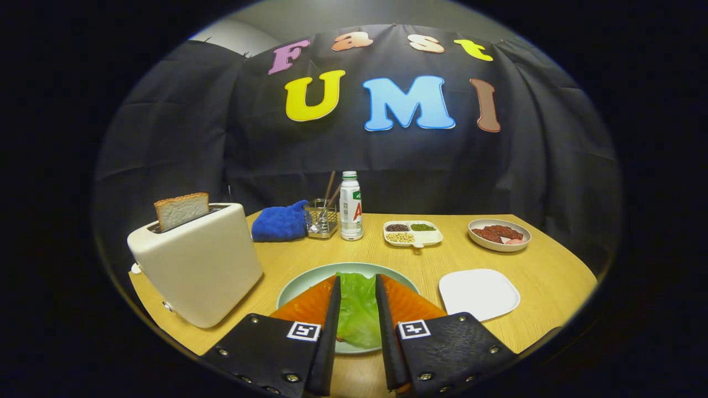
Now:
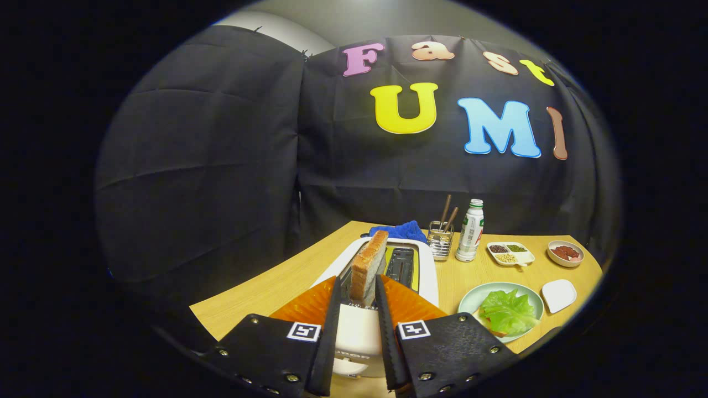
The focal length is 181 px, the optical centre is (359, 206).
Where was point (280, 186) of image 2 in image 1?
[209, 180]
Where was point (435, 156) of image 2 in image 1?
[335, 138]
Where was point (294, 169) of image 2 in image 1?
[222, 164]
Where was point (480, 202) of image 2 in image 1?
[352, 173]
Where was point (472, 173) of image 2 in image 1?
[372, 151]
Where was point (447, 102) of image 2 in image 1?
[354, 86]
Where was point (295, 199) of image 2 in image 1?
[224, 193]
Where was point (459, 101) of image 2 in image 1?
[364, 83]
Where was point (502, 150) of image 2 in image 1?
[406, 124]
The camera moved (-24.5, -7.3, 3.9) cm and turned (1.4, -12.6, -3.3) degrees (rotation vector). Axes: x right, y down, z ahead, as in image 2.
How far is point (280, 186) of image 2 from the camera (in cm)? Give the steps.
Match in image 1: (209, 180)
Lens distortion: too large to triangulate
Depth by eye ≈ 93.9 cm
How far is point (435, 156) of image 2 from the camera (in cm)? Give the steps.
Match in image 1: (335, 138)
Lens distortion: too large to triangulate
Depth by eye ≈ 70.1 cm
